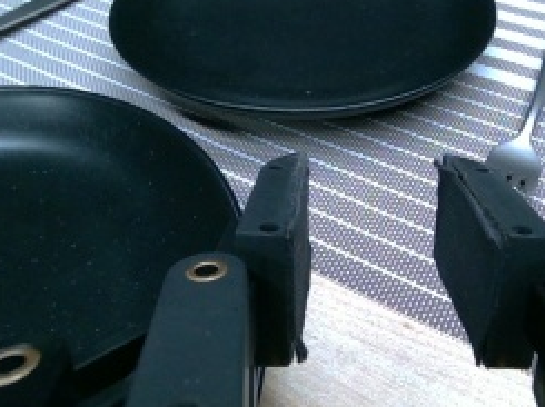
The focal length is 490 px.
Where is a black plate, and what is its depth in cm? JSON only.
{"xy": [288, 21], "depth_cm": 28.9}
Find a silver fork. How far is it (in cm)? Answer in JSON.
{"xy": [514, 161], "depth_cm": 21.7}
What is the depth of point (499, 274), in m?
0.074
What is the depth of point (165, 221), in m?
0.169
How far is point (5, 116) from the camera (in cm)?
19.4
